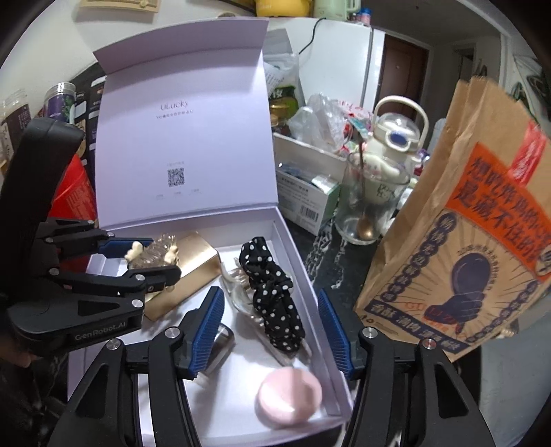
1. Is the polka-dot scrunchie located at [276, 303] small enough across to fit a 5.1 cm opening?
Yep
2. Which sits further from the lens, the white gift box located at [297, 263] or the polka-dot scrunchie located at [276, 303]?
The white gift box
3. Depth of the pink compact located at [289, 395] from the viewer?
~12.9 cm
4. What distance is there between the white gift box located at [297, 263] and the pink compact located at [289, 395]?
~11.7 cm
